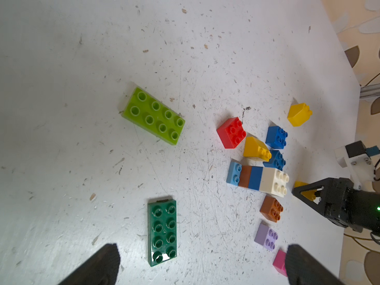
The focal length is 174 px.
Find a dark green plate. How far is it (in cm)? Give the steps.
Pixel: (161, 231)
Edges: (147, 232), (176, 232)
Apparent size = 176 - 147 = 29 px
Actual size: about 3.4 cm
Depth = focal length * actual size / apparent size = 174 * 3.4 / 29 = 20.4 cm
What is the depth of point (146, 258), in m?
0.195
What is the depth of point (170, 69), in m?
0.207
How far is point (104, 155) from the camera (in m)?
0.168
